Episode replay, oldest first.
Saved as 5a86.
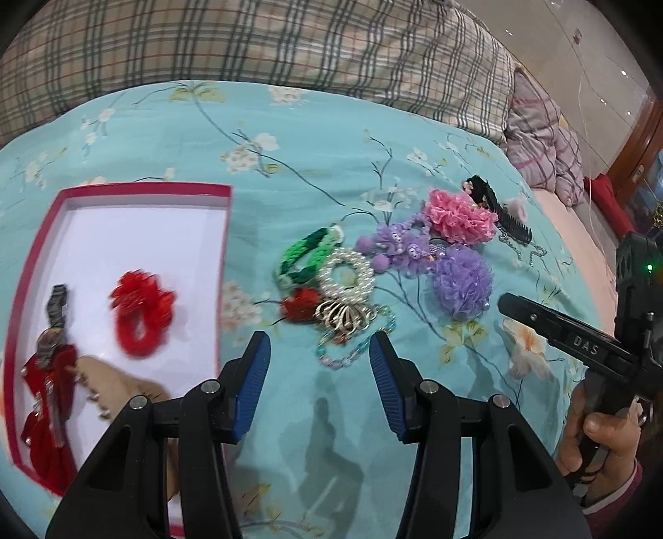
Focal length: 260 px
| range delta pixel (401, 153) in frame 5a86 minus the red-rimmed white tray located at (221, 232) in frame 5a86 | 11 cm |
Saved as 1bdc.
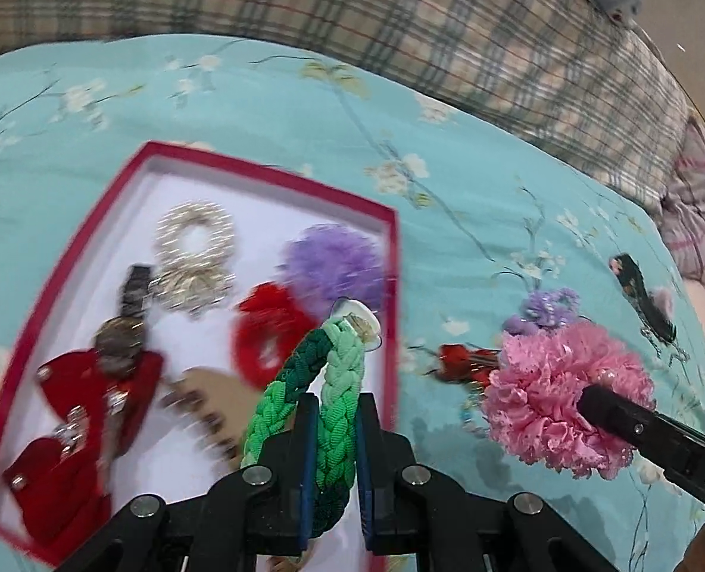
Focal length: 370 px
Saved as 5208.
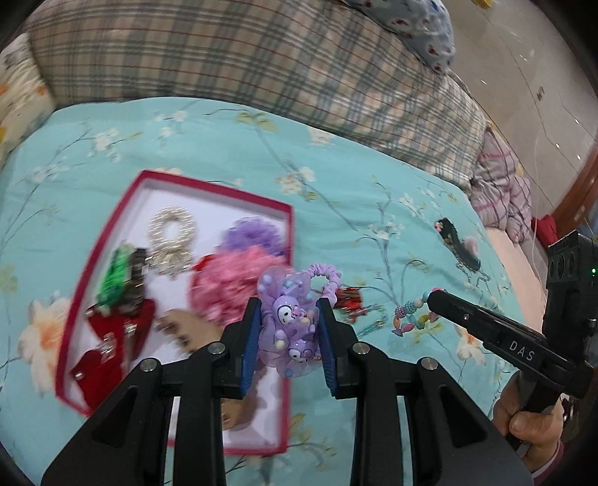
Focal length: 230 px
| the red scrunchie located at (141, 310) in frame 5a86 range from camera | 15 cm |
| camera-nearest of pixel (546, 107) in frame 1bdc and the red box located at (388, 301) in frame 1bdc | the red box located at (388, 301) in frame 1bdc |
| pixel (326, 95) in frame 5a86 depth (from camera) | 35 cm |
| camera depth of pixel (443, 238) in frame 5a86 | 27 cm |
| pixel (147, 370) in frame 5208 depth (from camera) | 6 cm |
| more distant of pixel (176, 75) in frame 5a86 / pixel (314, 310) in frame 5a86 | pixel (176, 75) in frame 5a86 |
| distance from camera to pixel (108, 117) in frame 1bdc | 25 cm |
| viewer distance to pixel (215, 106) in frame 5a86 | 26 cm |
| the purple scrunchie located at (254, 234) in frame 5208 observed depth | 25 cm |
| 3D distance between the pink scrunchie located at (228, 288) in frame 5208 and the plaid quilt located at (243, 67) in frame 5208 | 37 cm |
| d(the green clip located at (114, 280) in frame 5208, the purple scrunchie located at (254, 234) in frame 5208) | 15 cm |
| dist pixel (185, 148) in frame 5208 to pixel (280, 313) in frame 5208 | 30 cm |
